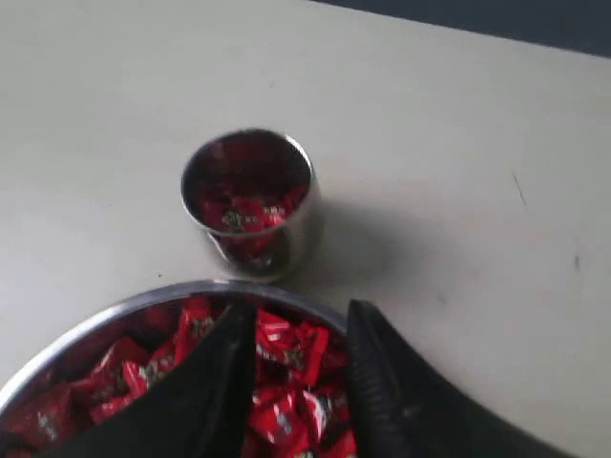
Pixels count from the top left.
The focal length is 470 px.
Operator: Tell me the distance between the camera and the cup near <287, 246>. Answer in a sentence.
Robot: The camera sees the cup near <287, 246> at a depth of 240 mm.
Operator: How far is the spot at pixel <69, 93> from where the picture was taken? Answer in a sentence.
Robot: Looking through the camera, the spot at pixel <69, 93> is about 373 mm away.
Operator: What's the distance to the spot at pixel <433, 321> from the camera position? Answer in a sentence.
Robot: The depth at the spot at pixel <433, 321> is 266 mm.
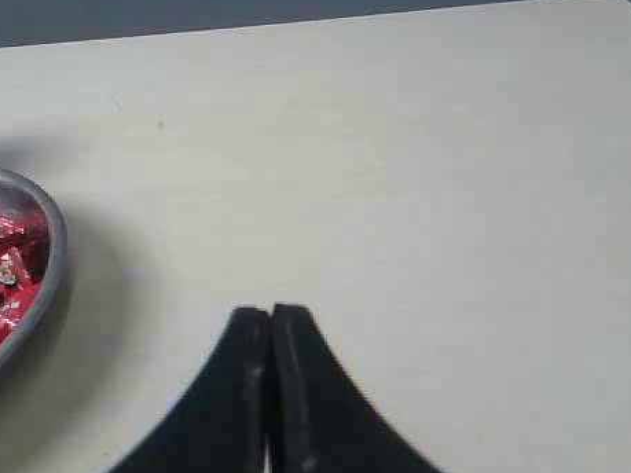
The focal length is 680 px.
Operator: Tell me the distance between the camera and the spot at pixel <81, 105>. Answer in a sentence.
Robot: The camera sees the spot at pixel <81, 105> at a depth of 542 mm.
Operator: How far is the spot at pixel <241, 171> from where the picture was taken? Answer in a sentence.
Robot: Looking through the camera, the spot at pixel <241, 171> is about 461 mm away.
Operator: What's the distance to the spot at pixel <256, 256> from the camera position? Answer in a sentence.
Robot: The depth at the spot at pixel <256, 256> is 396 mm.
